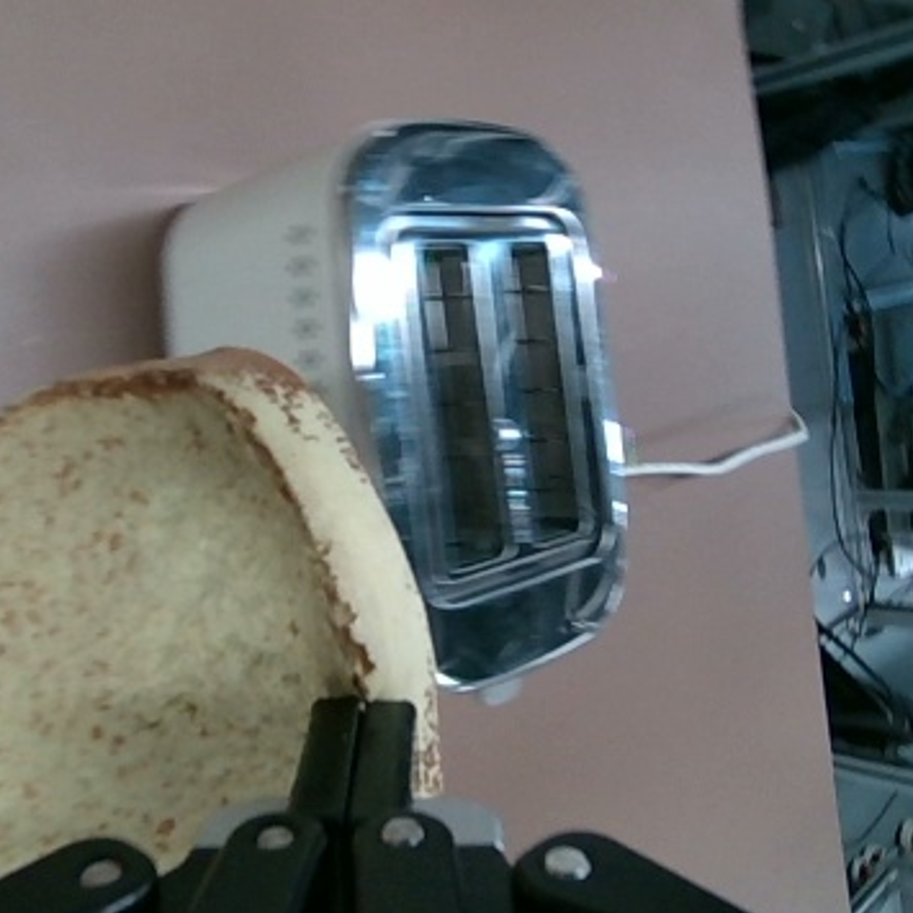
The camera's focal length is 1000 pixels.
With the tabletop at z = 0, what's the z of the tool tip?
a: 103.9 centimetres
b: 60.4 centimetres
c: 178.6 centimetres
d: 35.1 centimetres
d
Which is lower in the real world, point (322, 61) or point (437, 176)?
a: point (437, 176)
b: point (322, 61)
b
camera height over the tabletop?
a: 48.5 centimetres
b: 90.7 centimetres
a
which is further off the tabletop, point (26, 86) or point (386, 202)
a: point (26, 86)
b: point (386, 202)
b
